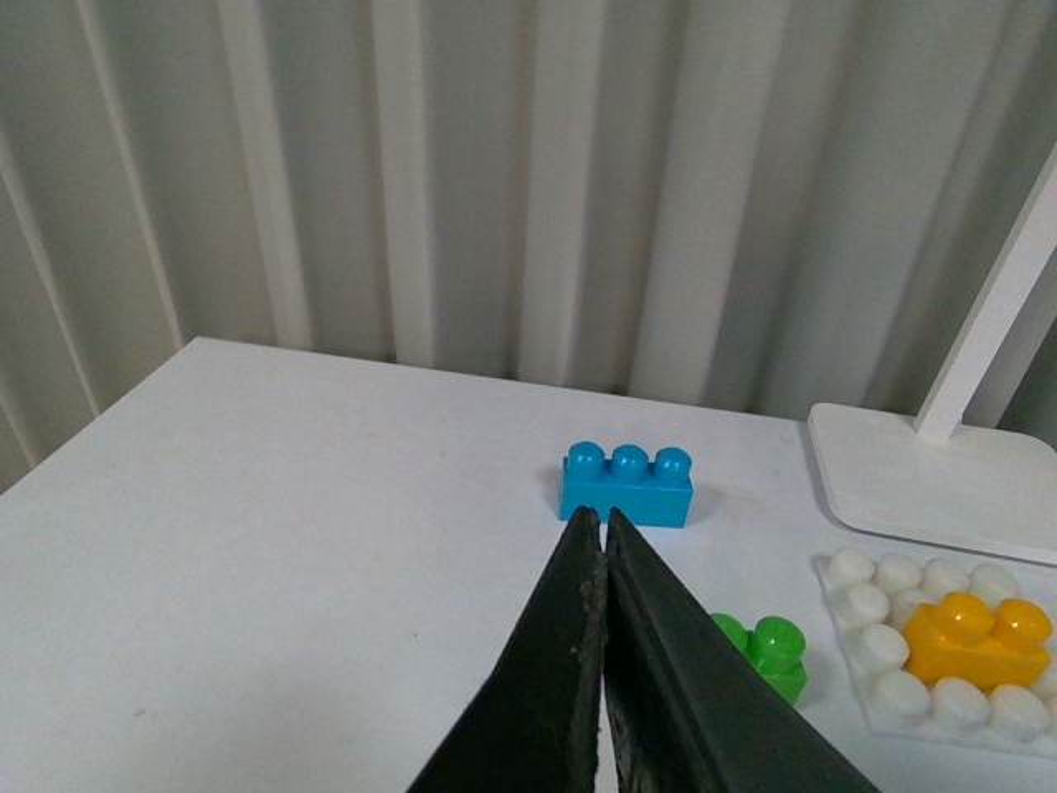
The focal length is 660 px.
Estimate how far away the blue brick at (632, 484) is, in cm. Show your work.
True size ≈ 9.5 cm
Edge pixels: (564, 479), (692, 489)
Size in the image = sqrt((692 - 564)^2 + (489 - 479)^2) = 128 px
Depth = focal length * true size / size in the image = 660 * 9.5 / 128 = 49.0 cm
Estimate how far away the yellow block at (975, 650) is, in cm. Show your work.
True size ≈ 4.9 cm
Edge pixels: (972, 683), (982, 601)
Size in the image = sqrt((982 - 972)^2 + (683 - 601)^2) = 83 px
Depth = focal length * true size / size in the image = 660 * 4.9 / 83 = 39.0 cm
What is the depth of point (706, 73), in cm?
54.8
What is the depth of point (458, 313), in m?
0.722
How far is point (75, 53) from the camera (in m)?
0.636
